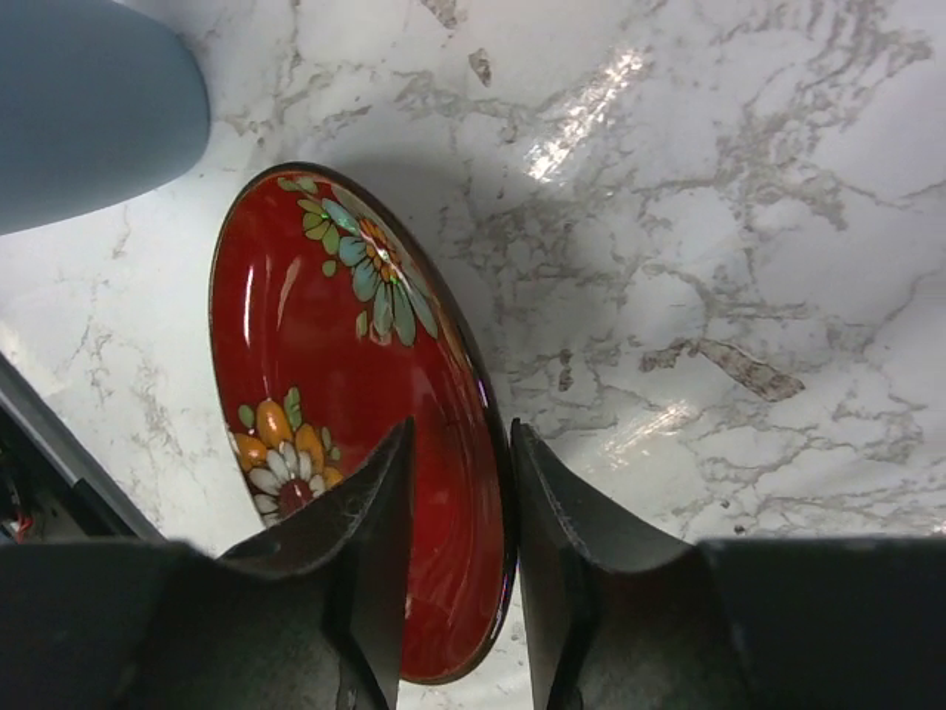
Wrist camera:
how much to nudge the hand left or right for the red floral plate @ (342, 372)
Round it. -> Estimate: 4 cm left.
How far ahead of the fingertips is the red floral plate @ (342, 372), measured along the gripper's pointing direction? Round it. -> 4 cm more.
